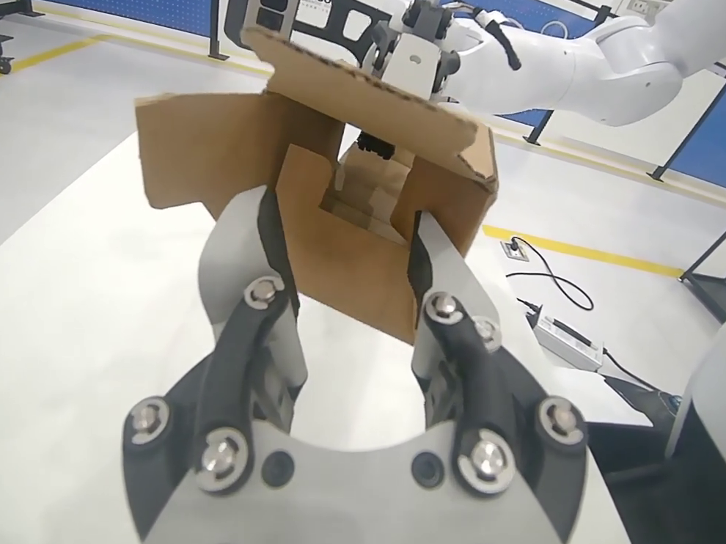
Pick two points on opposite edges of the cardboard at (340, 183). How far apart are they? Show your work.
Actual span ≈ 10.4 cm
Opposite edges: (162, 96), (469, 246)
Span in the image = √((469 − 162)² + (246 − 96)²) = 342 px
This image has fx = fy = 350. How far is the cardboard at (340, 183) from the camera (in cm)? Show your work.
Depth = focal length × actual span / span in the image = 350 × 10.4 / 342 = 10.6 cm
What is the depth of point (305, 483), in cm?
5.6
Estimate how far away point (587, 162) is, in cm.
318.4
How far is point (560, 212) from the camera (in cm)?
222.4
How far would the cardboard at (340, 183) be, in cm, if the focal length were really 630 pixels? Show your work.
Depth = focal length × actual span / span in the image = 630 × 10.4 / 342 = 19.2 cm
